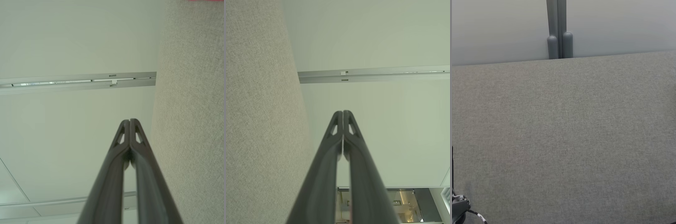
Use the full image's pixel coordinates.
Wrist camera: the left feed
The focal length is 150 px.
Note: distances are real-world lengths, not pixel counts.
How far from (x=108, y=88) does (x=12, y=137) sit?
604 mm

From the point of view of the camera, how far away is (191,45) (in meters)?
0.216

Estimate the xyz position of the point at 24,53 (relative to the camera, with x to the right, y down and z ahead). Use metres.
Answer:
(-0.369, -0.248, 0.666)

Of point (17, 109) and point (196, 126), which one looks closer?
point (196, 126)

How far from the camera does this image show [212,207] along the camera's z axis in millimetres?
189

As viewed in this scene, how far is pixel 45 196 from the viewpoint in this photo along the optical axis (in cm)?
119.5

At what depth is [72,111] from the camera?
2.730ft

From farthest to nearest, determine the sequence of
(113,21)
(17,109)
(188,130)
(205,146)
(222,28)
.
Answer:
(17,109) > (113,21) > (188,130) > (205,146) > (222,28)

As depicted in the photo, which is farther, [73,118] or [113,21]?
[73,118]

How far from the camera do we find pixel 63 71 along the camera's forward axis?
72.2 cm

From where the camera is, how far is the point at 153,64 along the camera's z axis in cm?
73.9

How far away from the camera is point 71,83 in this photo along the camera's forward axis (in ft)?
2.464

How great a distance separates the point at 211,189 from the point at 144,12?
0.676m

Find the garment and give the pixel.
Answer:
(206, 0)

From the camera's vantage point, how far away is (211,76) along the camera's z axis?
175 millimetres

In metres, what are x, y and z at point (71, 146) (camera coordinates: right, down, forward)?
(-0.248, 0.210, 0.956)

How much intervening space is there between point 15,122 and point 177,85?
2.798ft

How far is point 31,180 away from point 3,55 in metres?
0.834
